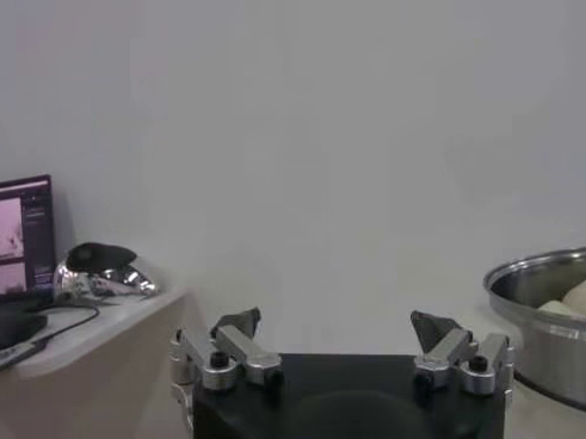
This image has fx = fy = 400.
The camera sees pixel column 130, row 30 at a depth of 0.834 meters.
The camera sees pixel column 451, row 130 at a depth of 0.693 meters.
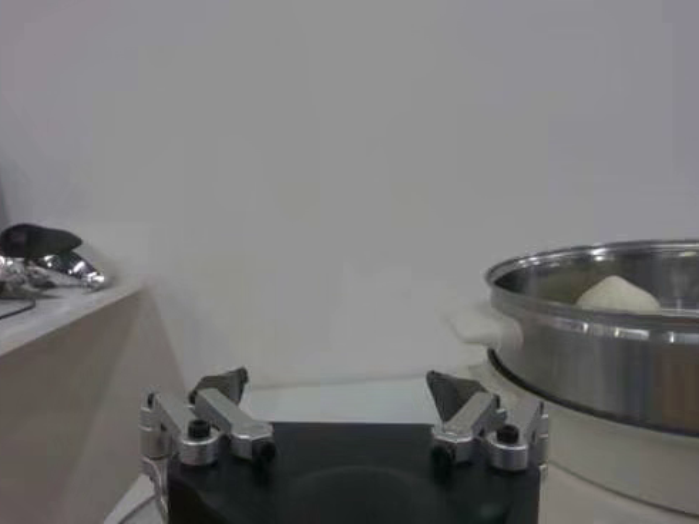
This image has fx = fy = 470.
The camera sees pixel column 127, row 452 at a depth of 0.833 meters.
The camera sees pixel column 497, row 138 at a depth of 0.716 meters.
